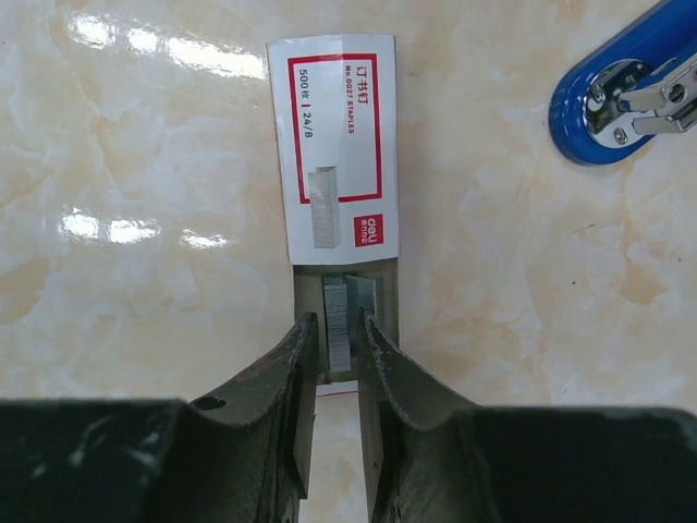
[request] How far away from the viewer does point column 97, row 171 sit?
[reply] 14.1 centimeters.
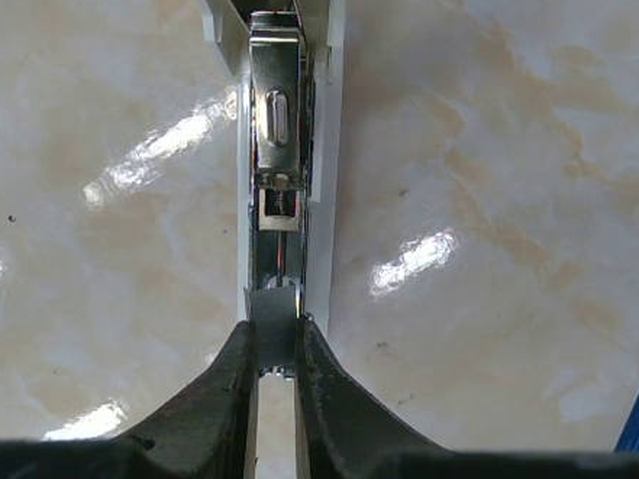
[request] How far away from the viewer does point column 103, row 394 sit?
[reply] 20.7 centimeters.
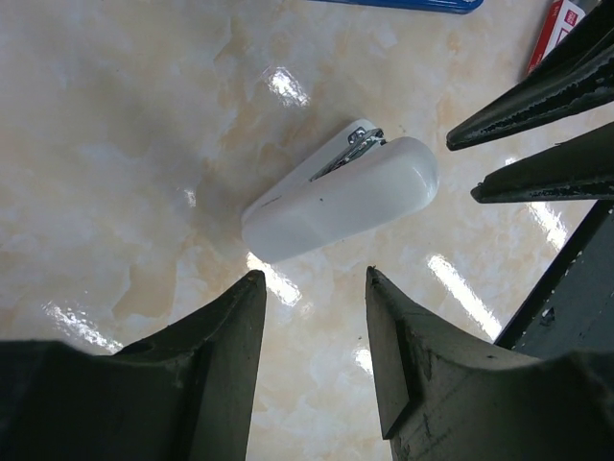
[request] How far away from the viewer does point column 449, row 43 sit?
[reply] 26.4 centimeters.
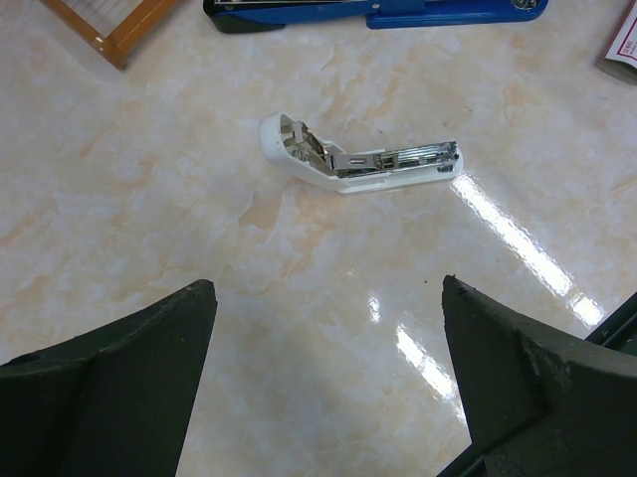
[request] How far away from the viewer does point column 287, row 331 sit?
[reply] 30.9 centimeters.
